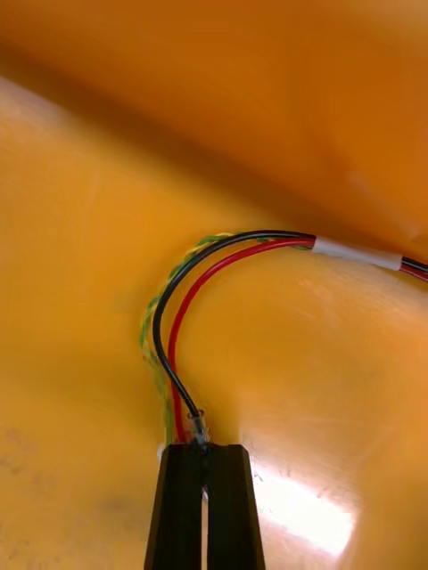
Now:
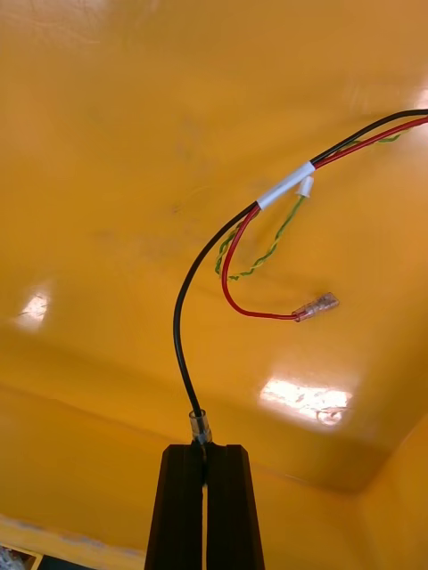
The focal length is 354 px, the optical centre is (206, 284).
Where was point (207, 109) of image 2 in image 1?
[41, 420]
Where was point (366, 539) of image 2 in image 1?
out of view
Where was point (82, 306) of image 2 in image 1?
out of view
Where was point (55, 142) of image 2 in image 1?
out of view
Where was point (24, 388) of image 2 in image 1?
out of view
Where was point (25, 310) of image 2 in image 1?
out of view
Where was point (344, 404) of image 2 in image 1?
out of view
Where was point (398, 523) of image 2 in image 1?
out of view
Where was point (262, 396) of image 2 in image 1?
out of view
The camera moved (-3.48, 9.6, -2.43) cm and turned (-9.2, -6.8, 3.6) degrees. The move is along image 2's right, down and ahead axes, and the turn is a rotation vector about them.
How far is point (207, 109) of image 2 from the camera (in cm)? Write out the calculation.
In image 1: (41, 420)
Lens distortion: small
Corrected for the turn = (41, 420) rotated by (9.2, 6.8, -3.6) degrees = (102, 361)
Disparity in y = 361 - 109 = 252 px
Pixels from centre = 361 - 284 = 77 px
Depth = (focal length * move down - pixels from centre * move ahead) / disparity = (354 * 9.6 - 77 * (-2.43)) / 252 = (3398.4 - (-187.11)) / 252 = 3585.51 / 252 = 14.2 cm
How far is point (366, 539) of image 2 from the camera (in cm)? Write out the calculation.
In image 1: out of view, so can't triangulate
Depth: about 20.0 cm
